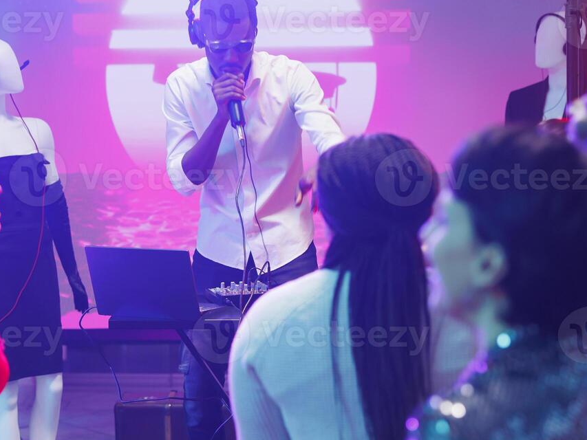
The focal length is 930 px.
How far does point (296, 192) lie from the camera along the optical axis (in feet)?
11.4

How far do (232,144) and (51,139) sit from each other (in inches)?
38.2

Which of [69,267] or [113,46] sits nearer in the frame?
[69,267]

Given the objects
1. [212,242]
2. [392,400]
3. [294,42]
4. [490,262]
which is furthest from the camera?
[294,42]

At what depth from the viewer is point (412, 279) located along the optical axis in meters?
1.49

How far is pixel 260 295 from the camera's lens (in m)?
3.28

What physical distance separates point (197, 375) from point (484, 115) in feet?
12.5

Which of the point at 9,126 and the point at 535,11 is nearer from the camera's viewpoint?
the point at 9,126

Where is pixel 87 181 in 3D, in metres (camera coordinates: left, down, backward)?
(1.43, -0.27, -6.43)

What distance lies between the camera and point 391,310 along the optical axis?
146 centimetres

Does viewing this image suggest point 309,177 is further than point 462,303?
Yes

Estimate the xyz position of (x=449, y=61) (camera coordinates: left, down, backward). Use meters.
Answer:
(-1.08, -1.10, -6.49)

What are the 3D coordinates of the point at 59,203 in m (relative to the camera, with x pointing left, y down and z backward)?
(0.97, -0.07, -3.84)

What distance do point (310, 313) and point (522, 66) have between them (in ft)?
17.6

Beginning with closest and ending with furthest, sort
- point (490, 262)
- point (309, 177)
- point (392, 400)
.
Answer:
1. point (490, 262)
2. point (392, 400)
3. point (309, 177)

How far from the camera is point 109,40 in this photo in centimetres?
645

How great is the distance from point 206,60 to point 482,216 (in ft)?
8.97

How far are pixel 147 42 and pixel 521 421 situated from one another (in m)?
5.89

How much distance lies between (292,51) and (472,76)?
1.27 m

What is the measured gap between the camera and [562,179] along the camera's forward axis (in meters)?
0.89

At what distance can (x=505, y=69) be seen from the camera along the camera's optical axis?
6485 mm

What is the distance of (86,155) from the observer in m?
6.43

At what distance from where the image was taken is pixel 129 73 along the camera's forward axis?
6.44 meters
